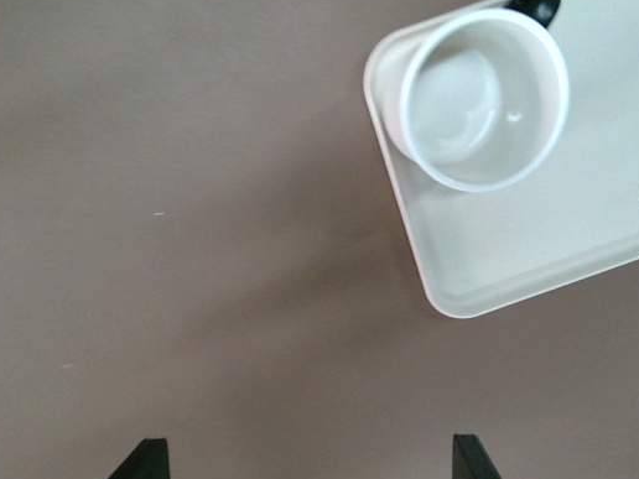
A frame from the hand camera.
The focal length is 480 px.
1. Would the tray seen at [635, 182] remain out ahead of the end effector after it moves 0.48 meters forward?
no
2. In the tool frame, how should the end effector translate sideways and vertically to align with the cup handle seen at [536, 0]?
12.0 centimeters right and 20.4 centimeters up
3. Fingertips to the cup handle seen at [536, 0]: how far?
~26.8 centimeters
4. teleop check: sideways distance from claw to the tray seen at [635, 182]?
24.0 centimeters right
